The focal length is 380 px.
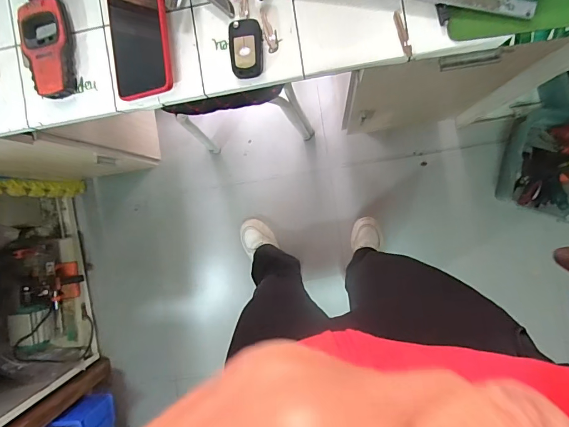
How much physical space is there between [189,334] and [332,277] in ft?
1.860

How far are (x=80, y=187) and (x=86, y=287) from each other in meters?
0.320

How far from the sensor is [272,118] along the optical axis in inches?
45.27

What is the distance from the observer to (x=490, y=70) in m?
1.004

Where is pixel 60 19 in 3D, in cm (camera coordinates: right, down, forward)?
(-26.9, -23.3, 46.1)

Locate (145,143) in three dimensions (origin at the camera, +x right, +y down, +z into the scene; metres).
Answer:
(-0.381, -0.193, 1.056)

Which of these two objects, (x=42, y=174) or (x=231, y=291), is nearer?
(x=42, y=174)

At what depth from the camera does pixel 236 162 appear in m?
1.204

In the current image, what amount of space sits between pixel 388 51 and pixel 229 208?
89.5 cm

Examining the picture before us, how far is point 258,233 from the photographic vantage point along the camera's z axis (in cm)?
113.2

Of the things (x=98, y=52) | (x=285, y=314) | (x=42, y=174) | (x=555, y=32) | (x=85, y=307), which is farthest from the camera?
(x=85, y=307)

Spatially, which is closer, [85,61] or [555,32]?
[555,32]

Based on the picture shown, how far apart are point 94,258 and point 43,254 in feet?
0.726

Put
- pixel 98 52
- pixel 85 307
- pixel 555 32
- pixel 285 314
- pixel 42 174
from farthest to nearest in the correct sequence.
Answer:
pixel 85 307 > pixel 42 174 > pixel 285 314 > pixel 98 52 > pixel 555 32

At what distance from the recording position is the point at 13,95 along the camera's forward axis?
484 millimetres

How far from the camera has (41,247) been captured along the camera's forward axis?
1085 millimetres

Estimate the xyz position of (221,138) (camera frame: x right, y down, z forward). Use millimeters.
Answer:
(-193, -232, 1183)

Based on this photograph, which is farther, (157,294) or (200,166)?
(157,294)

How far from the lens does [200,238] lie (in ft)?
4.252

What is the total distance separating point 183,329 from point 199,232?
35.5 cm

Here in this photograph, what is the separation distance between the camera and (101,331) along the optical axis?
134.2cm

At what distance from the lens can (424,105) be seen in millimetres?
1113

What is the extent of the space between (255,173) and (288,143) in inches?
5.65
